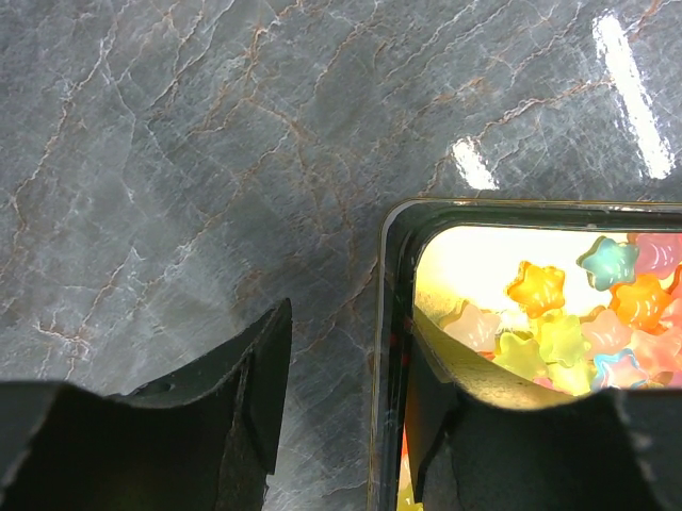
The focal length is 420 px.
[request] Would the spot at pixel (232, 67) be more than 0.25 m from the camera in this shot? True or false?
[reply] false
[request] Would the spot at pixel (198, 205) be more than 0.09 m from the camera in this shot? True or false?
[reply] true
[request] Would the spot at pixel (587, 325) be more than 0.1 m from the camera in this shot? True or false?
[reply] true
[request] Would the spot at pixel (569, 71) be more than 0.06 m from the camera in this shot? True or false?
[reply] true
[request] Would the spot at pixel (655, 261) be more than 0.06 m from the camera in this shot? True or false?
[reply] true
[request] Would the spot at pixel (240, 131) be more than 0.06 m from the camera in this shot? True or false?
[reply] true
